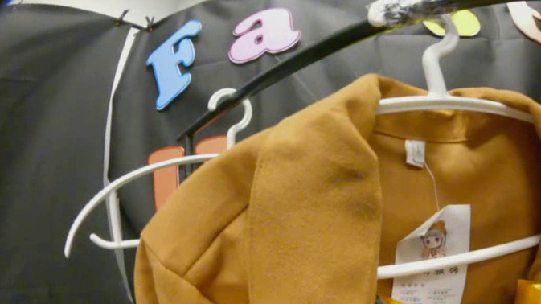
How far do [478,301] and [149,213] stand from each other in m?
0.790

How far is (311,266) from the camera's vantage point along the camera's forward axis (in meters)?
0.084

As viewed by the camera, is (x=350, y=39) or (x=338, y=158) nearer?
(x=338, y=158)

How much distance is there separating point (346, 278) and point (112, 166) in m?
0.902

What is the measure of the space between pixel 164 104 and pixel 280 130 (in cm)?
74.7

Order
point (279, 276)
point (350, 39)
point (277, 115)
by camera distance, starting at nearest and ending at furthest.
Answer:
point (279, 276) < point (350, 39) < point (277, 115)

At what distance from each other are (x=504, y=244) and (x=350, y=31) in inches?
7.33

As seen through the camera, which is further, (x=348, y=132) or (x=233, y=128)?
(x=233, y=128)

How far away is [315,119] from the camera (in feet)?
0.335

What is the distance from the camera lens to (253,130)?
632mm

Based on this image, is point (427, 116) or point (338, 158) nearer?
point (338, 158)

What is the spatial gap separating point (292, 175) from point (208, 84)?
2.242ft

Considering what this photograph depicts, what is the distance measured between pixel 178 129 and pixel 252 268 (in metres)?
0.690

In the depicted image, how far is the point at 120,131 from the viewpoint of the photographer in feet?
2.596

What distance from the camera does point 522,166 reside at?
3.90 inches

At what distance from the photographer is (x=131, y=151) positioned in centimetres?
76.4

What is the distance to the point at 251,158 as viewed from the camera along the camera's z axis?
0.111m

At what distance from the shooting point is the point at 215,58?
72.1cm

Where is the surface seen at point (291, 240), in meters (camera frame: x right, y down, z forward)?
(0.007, 0.037, 0.089)

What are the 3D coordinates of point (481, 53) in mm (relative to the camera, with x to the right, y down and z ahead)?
(500, -317, 445)

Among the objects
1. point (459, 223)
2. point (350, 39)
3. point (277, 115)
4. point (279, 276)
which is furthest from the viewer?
point (277, 115)

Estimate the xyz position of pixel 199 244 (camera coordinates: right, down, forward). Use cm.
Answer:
(-3.4, 4.6, 10.8)

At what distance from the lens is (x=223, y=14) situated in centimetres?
76.4
